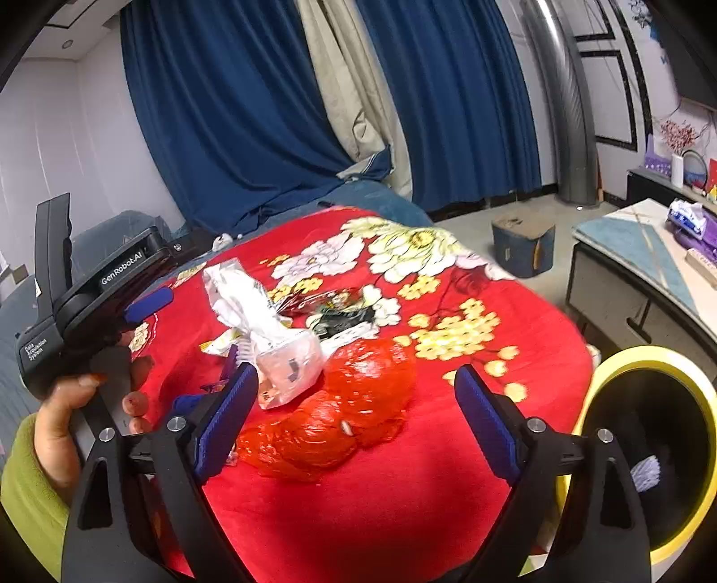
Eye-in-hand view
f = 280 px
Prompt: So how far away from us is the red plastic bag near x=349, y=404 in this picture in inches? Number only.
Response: 6.0

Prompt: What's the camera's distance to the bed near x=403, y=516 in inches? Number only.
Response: 5.1

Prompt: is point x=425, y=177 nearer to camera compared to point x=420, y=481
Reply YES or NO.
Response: NO

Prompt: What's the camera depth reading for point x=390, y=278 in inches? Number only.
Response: 14.0

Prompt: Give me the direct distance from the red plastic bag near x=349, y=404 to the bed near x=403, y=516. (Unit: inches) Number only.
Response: 3.4

